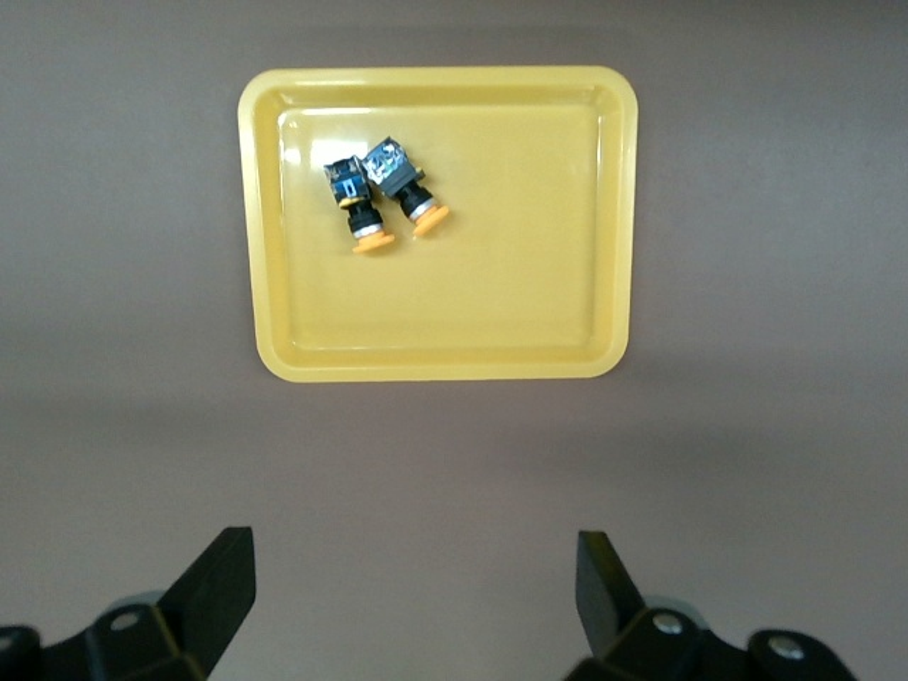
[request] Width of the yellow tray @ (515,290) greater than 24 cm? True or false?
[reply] true
